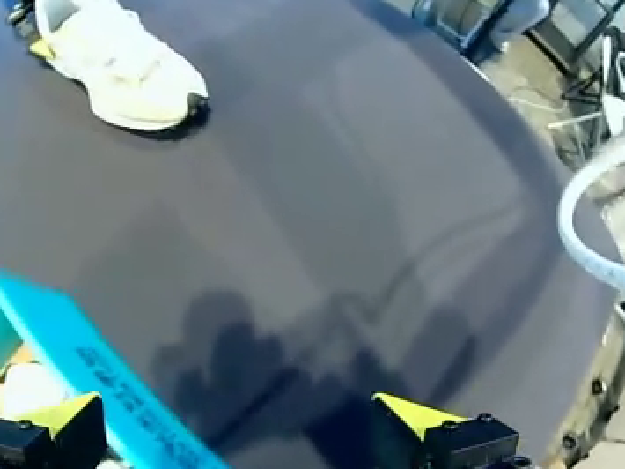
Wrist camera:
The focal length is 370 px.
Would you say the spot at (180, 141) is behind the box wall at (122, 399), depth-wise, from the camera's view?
yes
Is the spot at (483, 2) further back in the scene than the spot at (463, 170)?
yes
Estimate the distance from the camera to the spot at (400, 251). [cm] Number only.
41.3
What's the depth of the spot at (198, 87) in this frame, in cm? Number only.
35.9
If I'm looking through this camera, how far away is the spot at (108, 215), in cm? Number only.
35.8
